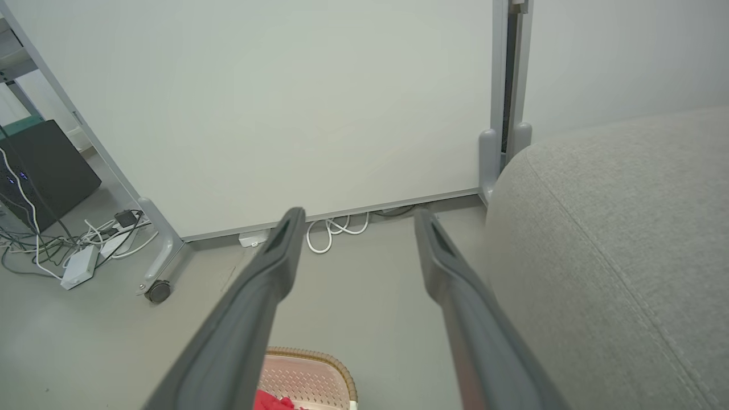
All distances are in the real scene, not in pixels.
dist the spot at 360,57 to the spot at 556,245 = 497 mm.
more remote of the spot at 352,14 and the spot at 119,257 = The spot at 119,257.
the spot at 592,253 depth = 230 mm.
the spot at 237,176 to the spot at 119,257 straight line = 695 mm.
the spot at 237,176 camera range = 742 mm.
